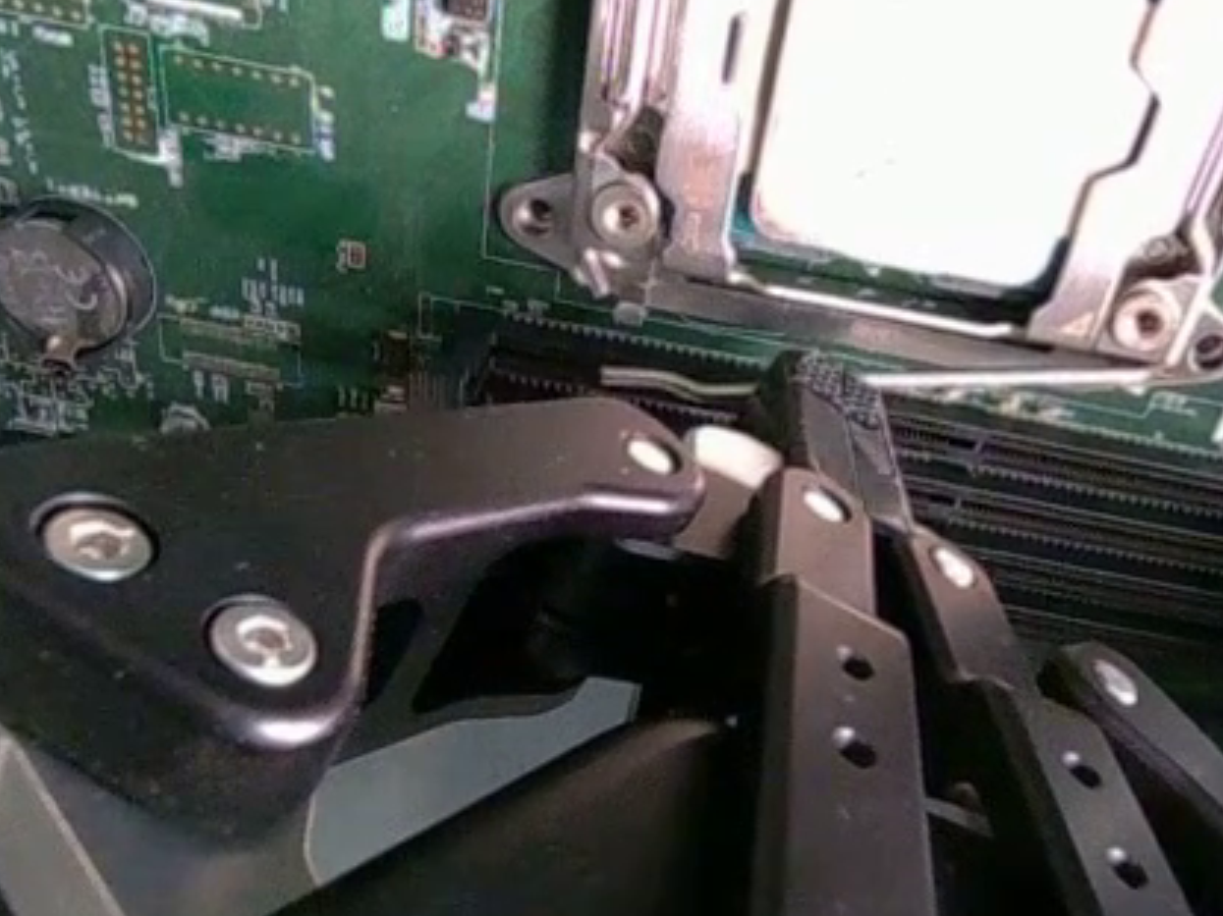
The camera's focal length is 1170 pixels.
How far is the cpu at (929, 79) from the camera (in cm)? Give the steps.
True size ≈ 4.4 cm
Opposite edges: (778, 47), (1141, 125)
Apparent size = sqrt((1141 - 778)^2 + (125 - 47)^2) = 371 px
Depth = focal length * true size / apparent size = 1170 * 4.4 / 371 = 13.9 cm
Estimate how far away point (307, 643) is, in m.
0.074
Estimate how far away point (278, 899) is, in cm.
6.9
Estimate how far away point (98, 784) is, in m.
0.070
